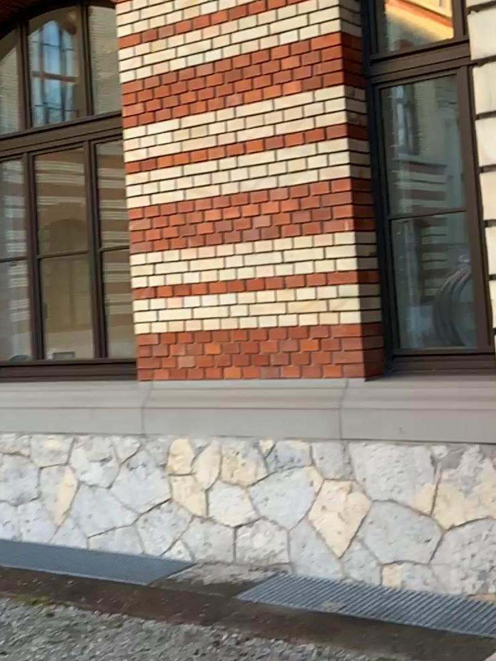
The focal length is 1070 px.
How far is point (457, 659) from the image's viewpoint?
14.1 feet

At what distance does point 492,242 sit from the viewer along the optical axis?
1.34m

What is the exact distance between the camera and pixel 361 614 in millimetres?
4598

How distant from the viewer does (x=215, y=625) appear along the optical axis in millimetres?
4881

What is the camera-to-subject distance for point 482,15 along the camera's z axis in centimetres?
134
